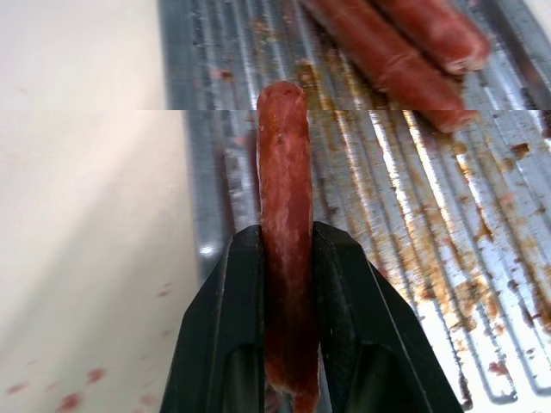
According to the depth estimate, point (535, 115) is 14.3 centimeters from the camera.
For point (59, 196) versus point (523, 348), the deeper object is point (59, 196).
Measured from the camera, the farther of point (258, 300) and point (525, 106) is point (525, 106).
